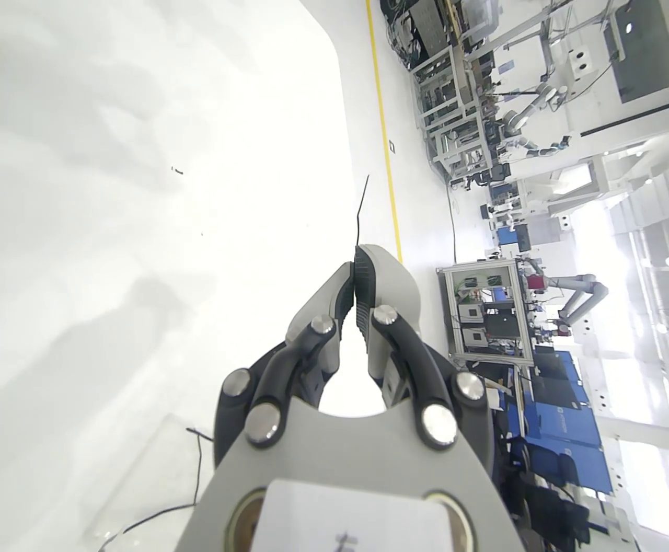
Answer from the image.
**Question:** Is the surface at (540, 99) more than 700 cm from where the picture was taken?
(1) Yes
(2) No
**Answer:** (2) No

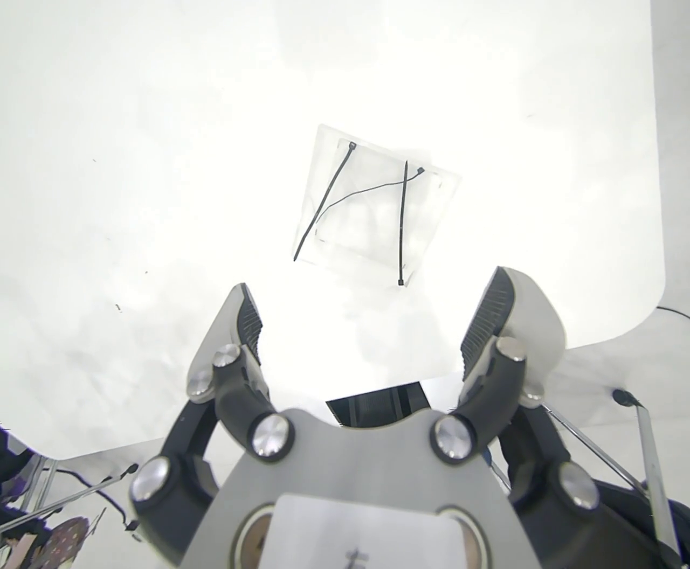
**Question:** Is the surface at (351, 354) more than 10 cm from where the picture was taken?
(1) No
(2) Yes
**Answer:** (2) Yes

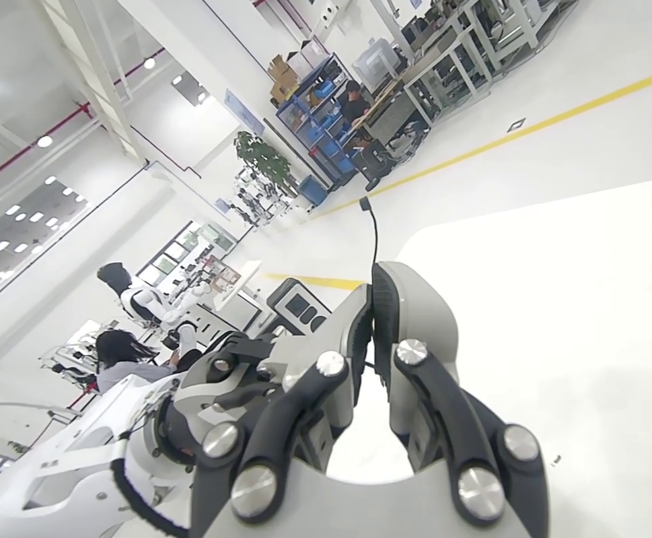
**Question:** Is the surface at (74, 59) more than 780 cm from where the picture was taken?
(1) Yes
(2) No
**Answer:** (2) No

